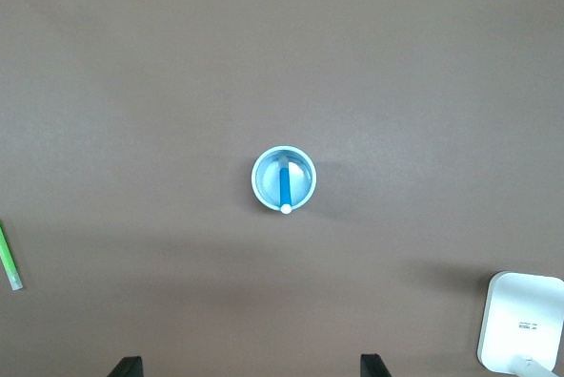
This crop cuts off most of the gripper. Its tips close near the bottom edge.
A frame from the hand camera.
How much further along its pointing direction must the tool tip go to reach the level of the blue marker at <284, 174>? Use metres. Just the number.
0.40
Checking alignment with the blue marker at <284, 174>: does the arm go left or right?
right
